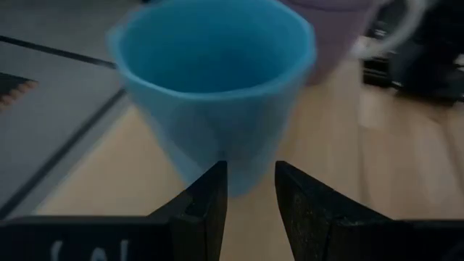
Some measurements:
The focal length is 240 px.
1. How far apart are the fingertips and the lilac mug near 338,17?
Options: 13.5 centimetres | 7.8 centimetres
13.5 centimetres
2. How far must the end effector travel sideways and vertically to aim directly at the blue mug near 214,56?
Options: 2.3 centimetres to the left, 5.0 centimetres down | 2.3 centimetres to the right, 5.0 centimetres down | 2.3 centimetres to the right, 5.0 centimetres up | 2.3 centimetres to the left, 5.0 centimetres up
2.3 centimetres to the left, 5.0 centimetres up
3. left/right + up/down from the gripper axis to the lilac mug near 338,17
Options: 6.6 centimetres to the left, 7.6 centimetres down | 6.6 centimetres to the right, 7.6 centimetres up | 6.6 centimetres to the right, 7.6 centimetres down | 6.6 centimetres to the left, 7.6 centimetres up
6.6 centimetres to the right, 7.6 centimetres up
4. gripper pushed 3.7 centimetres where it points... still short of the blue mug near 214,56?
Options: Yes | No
Yes
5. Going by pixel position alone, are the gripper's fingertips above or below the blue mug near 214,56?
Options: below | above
below
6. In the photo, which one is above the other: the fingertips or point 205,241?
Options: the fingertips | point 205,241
the fingertips
